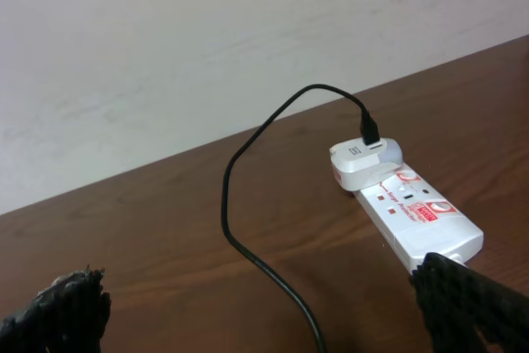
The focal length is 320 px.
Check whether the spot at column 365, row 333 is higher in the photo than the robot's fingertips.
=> no
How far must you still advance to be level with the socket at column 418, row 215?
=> around 17.0 cm
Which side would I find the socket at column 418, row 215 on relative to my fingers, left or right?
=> right
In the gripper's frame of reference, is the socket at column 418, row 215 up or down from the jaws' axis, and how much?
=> down 7.8 cm
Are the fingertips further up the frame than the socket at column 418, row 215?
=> no
